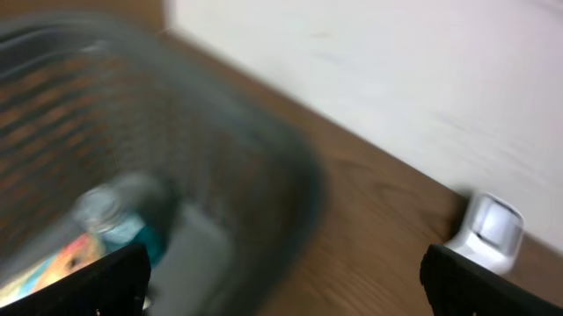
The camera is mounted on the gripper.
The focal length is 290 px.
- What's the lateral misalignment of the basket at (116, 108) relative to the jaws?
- 197 mm left
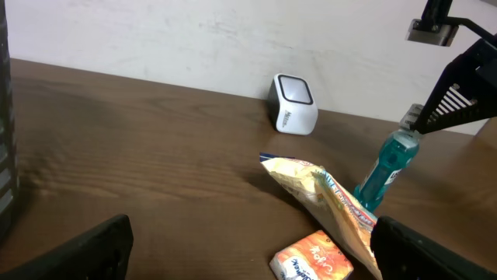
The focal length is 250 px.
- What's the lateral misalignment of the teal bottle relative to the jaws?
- 191 mm right
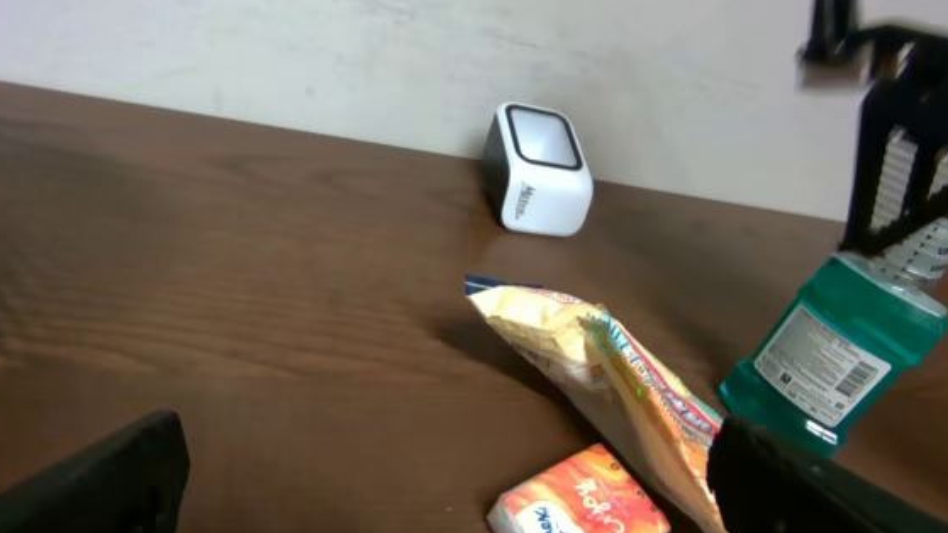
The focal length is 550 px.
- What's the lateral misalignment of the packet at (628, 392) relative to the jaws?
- 93 mm right
